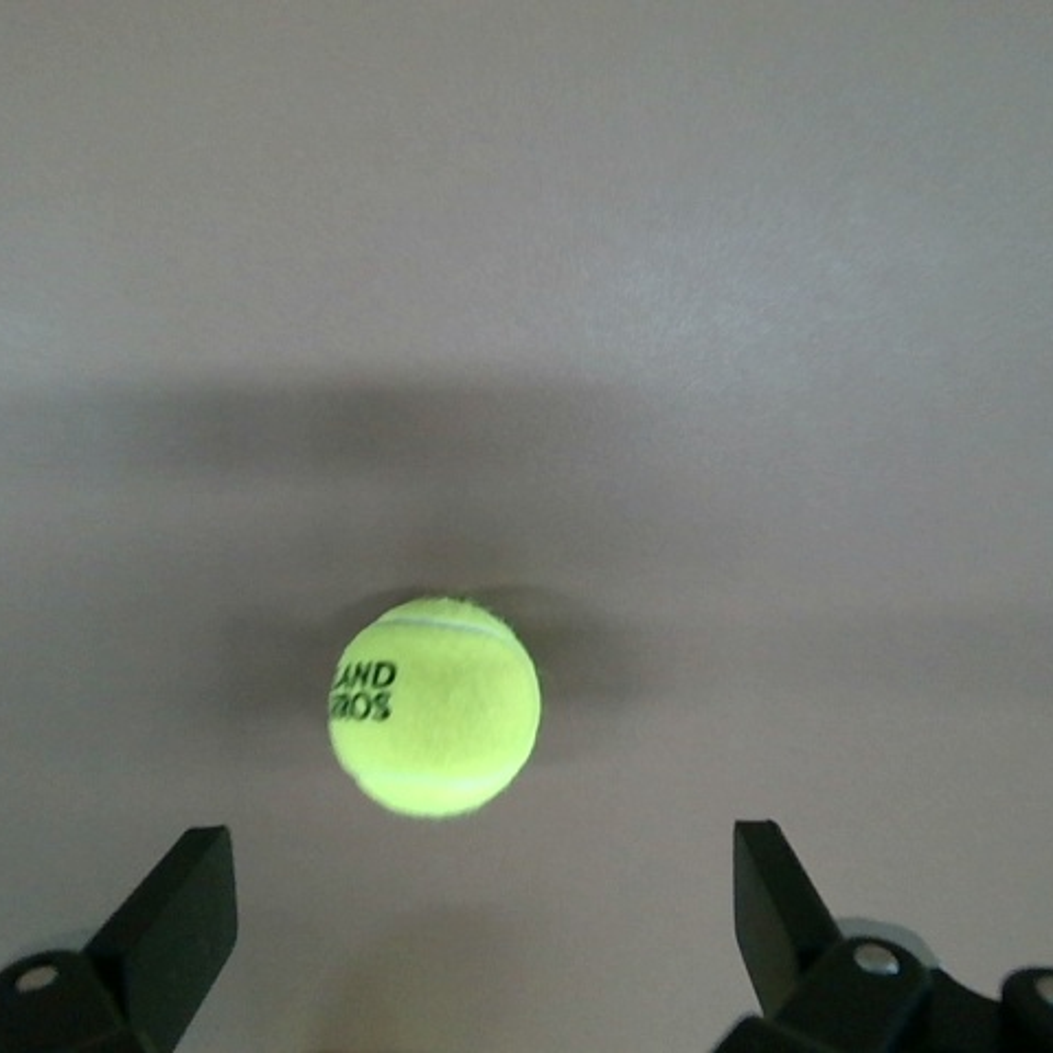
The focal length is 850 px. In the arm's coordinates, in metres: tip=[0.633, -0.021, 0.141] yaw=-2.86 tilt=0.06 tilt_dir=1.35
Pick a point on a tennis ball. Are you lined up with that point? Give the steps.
Tennis ball: at (435, 692)
Spot straight below the gripper: (512, 663)
Offset right in the image ≈ -0.022 m
Offset up in the image ≈ -0.004 m
Image right, in the arm's axes = (cos(yaw), sin(yaw)) = (cos(-2.86), sin(-2.86)) = (-0.961, -0.278)
Image up, in the arm's axes = (-sin(yaw), cos(yaw)) = (0.278, -0.961)
Move = offset right × image right + offset up × image up = -0.022 × (-0.961, -0.278) + (-0.004) × (0.278, -0.961) = (0.020, 0.010) m
Target = tip + move = (0.633, -0.021) + (0.020, 0.010) = (0.653, -0.011) m
Distance to move = √(0.020² + 0.010²) = 0.022 m
Lined up (within 0.02 m)? 0.022 ≥ 0.02, so no
